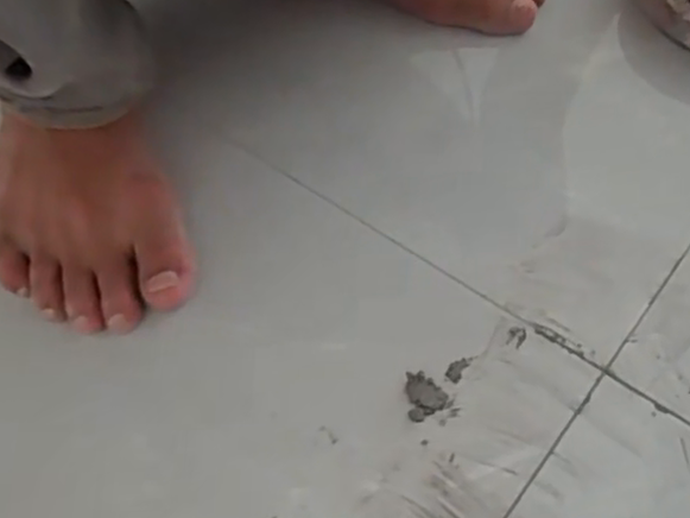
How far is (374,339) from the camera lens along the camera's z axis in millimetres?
432

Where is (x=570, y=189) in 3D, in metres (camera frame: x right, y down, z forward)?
(0.140, -0.044, 0.466)

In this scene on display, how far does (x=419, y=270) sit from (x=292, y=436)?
4.55 inches

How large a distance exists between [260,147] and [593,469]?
0.276 m

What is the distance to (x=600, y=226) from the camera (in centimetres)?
44.7

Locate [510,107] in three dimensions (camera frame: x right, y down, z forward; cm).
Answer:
(11.2, -10.2, 51.4)

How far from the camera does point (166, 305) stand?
45.4 cm

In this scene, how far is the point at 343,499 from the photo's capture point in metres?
0.392

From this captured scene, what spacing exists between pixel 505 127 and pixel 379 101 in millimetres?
85

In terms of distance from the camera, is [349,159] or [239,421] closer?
[239,421]

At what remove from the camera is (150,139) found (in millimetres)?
491

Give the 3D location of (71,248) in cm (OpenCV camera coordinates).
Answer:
(-14.5, -0.5, 47.1)

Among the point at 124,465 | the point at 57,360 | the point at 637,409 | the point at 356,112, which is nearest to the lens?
the point at 637,409

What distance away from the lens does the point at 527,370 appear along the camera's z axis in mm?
410

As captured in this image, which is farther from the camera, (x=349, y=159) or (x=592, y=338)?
(x=349, y=159)

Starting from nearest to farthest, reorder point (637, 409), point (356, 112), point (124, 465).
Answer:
point (637, 409), point (124, 465), point (356, 112)

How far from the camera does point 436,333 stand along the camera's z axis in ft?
1.403

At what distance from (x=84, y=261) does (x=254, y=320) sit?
9.8 centimetres

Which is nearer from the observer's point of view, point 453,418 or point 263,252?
point 453,418

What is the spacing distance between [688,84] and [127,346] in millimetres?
392

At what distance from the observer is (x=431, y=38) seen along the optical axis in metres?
0.542

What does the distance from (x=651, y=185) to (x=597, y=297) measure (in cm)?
9.1

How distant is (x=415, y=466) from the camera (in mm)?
393
